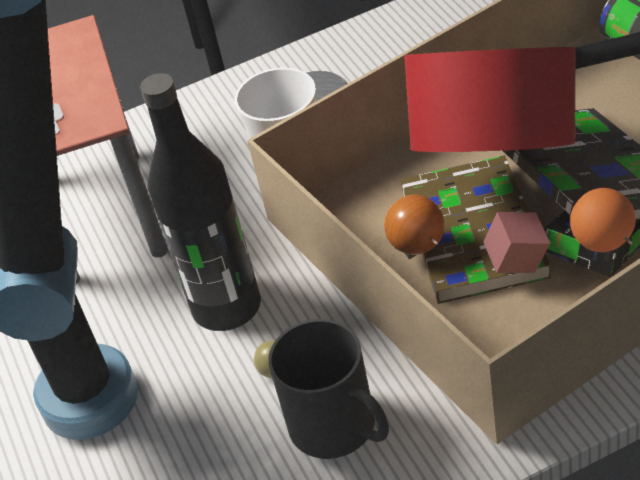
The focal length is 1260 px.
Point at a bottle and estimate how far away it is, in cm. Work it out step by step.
Position in the image: (198, 216)
Edge pixels: (157, 213), (230, 189)
Apparent size = sqrt((230 - 157)^2 + (213 - 189)^2) = 77 px
Real size ≈ 7.4 cm
Depth = focal length * real size / apparent size = 1260 * 7.4 / 77 = 121.1 cm
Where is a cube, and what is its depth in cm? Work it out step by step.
Position in the image: (516, 242)
Edge pixels: (484, 242), (549, 242)
Apparent size = 549 - 484 = 65 px
Real size ≈ 6.9 cm
Depth = focal length * real size / apparent size = 1260 * 6.9 / 65 = 133.8 cm
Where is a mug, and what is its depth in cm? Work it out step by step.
Position in the image: (334, 407)
Edge pixels: (300, 322), (347, 454)
Apparent size = sqrt((347 - 300)^2 + (454 - 322)^2) = 140 px
Real size ≈ 13.2 cm
Depth = focal length * real size / apparent size = 1260 * 13.2 / 140 = 118.8 cm
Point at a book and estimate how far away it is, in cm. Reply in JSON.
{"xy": [469, 227], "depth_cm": 133.2}
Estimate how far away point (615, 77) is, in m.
1.493
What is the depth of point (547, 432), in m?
1.166
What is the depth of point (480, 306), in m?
1.280
